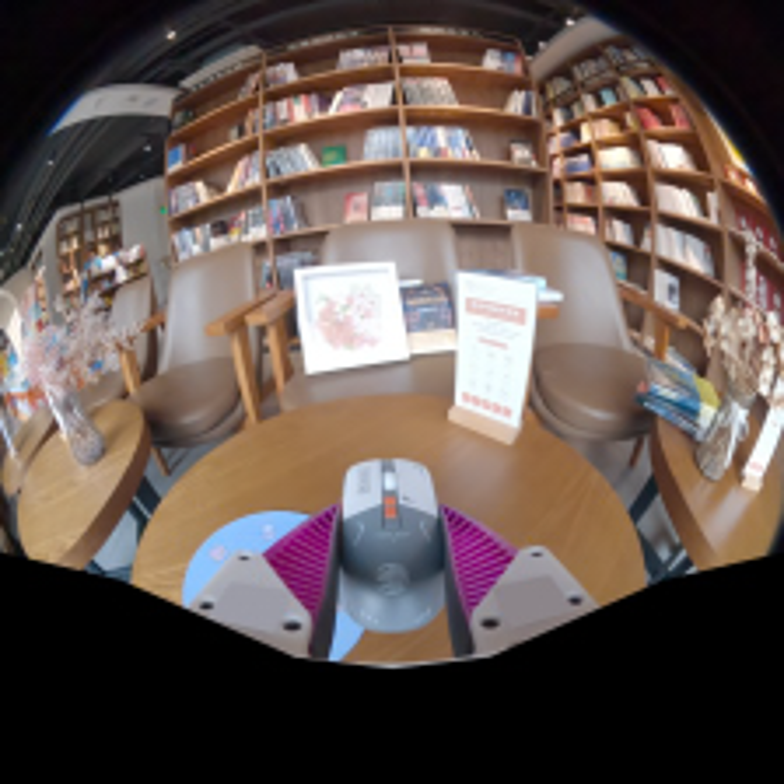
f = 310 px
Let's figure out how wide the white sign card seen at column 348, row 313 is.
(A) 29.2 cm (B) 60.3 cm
A

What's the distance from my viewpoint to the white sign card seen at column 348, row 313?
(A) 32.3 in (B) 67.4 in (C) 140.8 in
A

